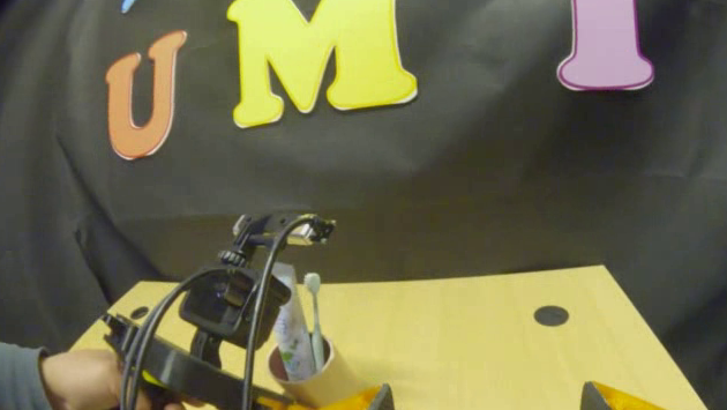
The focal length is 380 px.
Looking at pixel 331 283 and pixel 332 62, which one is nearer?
pixel 332 62

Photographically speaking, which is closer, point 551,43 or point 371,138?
point 551,43

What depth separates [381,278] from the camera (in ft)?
2.34

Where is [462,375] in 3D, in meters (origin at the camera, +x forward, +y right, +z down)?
(0.405, 0.110, 0.241)

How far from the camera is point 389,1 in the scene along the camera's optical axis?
1.737 feet

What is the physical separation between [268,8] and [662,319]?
1021 mm

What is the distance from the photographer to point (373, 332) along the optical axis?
1.808ft

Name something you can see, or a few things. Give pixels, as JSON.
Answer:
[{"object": "grey sleeve", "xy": [4, 375]}]

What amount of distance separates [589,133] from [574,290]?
0.976 feet

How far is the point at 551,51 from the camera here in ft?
1.45

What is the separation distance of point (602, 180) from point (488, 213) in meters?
0.20

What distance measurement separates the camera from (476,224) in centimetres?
61.1

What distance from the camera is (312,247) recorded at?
0.72 m

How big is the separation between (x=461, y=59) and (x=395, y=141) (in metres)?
0.18

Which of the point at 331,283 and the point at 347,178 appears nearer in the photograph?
the point at 347,178

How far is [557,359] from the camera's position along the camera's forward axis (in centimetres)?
38.6

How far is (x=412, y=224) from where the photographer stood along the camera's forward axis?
0.64m

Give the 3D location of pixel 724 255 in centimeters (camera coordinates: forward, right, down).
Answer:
(40.7, 60.7, 9.0)
